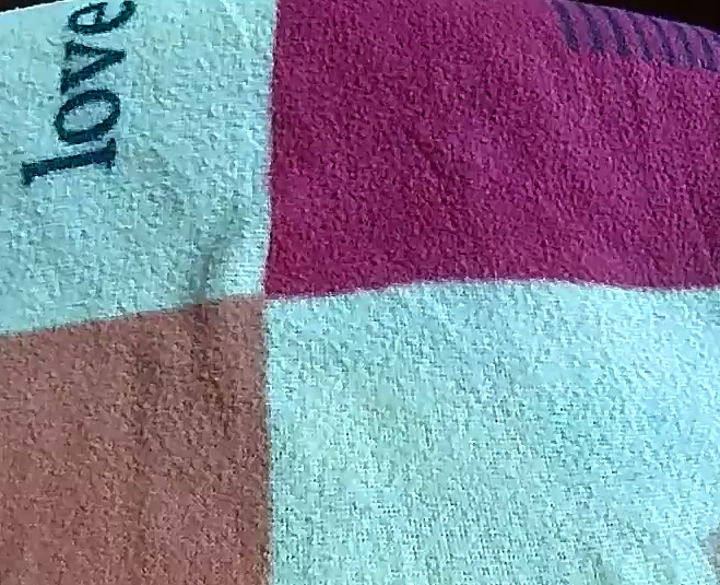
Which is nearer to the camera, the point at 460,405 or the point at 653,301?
the point at 460,405

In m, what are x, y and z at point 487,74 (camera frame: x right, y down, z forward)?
(0.035, -0.059, 0.172)

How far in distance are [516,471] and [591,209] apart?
7.5 cm

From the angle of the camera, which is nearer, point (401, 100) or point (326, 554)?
point (326, 554)

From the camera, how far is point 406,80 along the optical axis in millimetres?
168

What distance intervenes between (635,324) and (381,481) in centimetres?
7.6

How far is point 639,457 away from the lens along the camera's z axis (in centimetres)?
13.2

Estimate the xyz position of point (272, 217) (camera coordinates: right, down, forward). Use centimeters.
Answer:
(-2.0, -1.7, 15.4)

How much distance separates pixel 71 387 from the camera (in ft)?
0.431

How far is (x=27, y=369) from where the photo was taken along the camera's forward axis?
5.25 inches

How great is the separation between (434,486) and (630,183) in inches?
3.97

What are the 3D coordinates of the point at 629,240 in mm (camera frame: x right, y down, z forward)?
(70, -16, 166)

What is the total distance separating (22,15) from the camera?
0.164m

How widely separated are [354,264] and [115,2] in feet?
0.328

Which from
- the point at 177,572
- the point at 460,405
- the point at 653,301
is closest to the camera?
the point at 177,572

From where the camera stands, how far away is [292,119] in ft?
0.528

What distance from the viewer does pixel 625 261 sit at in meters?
0.164

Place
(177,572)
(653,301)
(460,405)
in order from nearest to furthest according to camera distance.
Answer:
(177,572)
(460,405)
(653,301)

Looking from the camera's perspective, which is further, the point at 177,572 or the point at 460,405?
the point at 460,405

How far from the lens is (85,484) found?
0.385 ft

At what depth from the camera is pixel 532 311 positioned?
15.3 cm

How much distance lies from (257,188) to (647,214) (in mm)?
101

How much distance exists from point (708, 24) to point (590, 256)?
586 mm
